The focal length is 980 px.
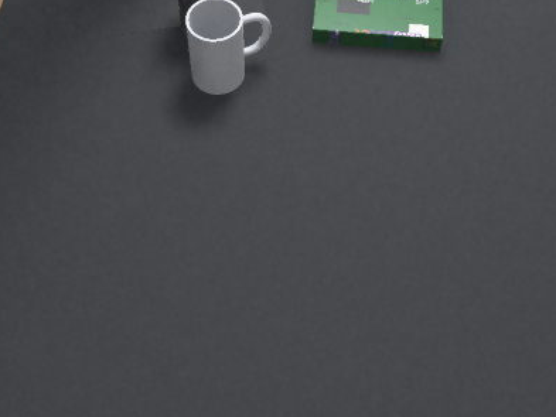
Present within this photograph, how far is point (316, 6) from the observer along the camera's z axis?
1.206 meters

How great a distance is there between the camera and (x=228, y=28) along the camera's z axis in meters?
1.156

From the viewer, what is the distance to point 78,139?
1.142m

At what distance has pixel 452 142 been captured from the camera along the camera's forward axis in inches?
45.08

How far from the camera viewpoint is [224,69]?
1.133 meters

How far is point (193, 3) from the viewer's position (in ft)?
3.770
